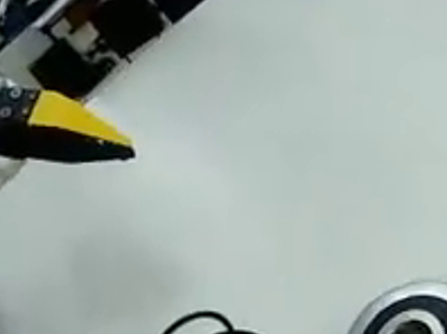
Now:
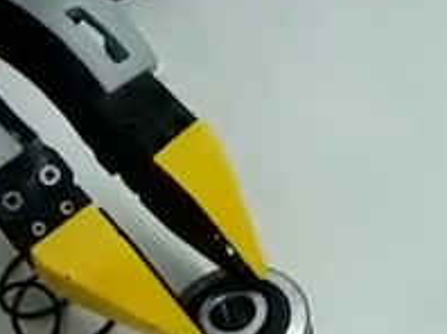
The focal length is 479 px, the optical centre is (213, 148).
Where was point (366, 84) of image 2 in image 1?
[433, 49]
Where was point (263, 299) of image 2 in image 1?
[435, 319]
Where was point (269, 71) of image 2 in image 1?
[331, 68]
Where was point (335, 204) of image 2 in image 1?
out of view
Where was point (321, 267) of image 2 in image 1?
out of view
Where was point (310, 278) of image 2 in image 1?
out of view
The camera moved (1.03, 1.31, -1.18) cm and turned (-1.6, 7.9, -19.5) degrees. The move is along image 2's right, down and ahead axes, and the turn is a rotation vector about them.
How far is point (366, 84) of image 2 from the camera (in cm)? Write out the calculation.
In image 1: (433, 49)
Lens distortion: too large to triangulate
Estimated depth ~ 25.6 cm
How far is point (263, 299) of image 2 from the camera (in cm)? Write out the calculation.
In image 1: (435, 319)
Lens distortion: too large to triangulate
Estimated depth ~ 12.8 cm
